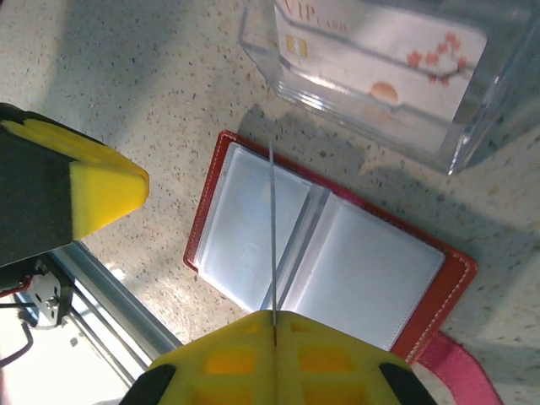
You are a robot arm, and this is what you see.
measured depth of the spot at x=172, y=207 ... 253 millimetres
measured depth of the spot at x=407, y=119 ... 152 millimetres
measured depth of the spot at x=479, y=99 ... 118 millimetres
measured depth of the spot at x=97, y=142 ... 181 millimetres
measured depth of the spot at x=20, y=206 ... 130 millimetres
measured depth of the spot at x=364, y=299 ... 168 millimetres
